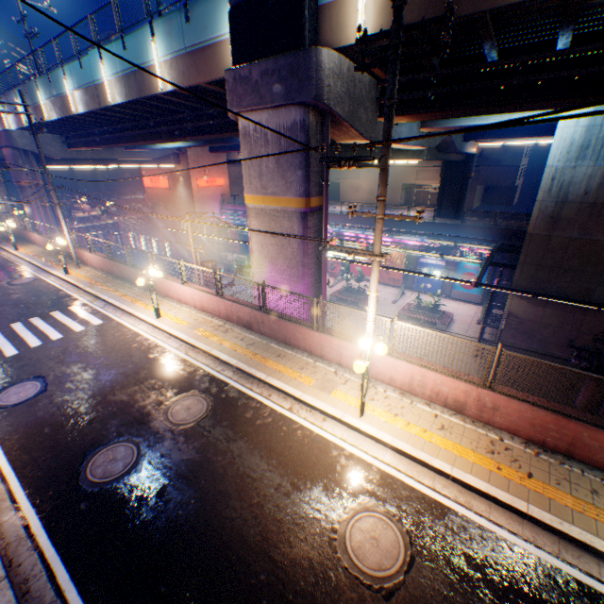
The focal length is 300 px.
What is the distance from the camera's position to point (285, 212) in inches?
447

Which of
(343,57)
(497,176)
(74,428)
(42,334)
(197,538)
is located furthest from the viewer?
(497,176)

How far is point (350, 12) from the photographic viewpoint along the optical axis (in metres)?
8.49

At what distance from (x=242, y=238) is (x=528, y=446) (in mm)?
41994

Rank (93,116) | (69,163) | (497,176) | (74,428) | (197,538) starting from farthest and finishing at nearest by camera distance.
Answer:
(497,176) → (69,163) → (93,116) → (74,428) → (197,538)

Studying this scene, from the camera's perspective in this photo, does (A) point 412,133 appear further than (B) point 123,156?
No

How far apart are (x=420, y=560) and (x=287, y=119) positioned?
11.8 metres

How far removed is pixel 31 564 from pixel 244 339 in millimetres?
7645

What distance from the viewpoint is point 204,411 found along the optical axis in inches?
340

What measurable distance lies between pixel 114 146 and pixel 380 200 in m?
28.6

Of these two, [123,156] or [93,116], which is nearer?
[93,116]

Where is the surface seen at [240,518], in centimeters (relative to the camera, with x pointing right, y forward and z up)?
(-123, 599, -429)

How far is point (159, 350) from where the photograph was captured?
37.8 feet

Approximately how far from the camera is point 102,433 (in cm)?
795

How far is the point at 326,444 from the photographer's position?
7543 millimetres

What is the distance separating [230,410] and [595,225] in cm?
1703

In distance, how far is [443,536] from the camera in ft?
18.6

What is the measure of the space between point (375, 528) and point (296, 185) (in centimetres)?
984

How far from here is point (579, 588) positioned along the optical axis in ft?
16.2

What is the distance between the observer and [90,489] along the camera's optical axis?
21.6ft

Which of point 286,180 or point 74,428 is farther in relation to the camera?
point 286,180

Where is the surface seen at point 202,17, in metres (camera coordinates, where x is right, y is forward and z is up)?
(-3.75, 11.38, 10.72)

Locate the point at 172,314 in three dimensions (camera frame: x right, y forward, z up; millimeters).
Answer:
(-5945, 13836, -584)
